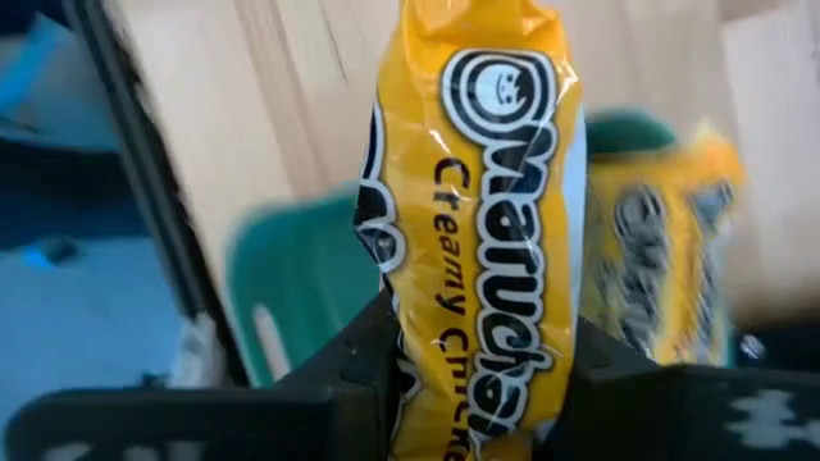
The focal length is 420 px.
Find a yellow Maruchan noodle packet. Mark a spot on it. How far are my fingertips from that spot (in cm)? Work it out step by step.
Where the fingertips would meet: at (451, 302), depth ≈ 10.9 cm
Yellow Maruchan noodle packet: at (470, 210), depth ≈ 5.9 cm
Ahead = object depth − fingertip depth = 5.9 − 10.9 = -5.0 cm
Right of the fingertips ≈ -0.2 cm
Down from the fingertips ≈ -2.1 cm
Total distance = √(ahead² + right² + down²) = √((-5.0)² + (-0.2)² + (-2.1)²) = 5.4 cm
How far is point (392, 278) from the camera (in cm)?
6.5
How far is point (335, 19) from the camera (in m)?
0.242
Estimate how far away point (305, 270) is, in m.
0.267
